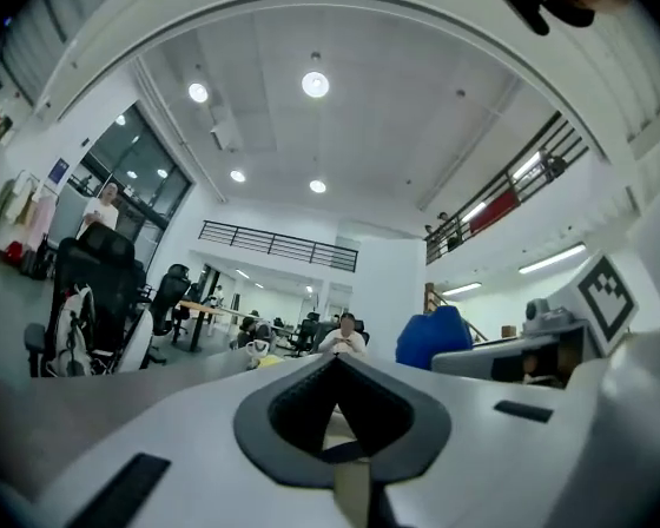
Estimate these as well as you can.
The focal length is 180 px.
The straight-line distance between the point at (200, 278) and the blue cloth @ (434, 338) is 27 feet.
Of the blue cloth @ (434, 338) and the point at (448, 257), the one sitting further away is the point at (448, 257).
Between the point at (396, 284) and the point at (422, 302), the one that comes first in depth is the point at (422, 302).
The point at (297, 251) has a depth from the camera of 20 feet.
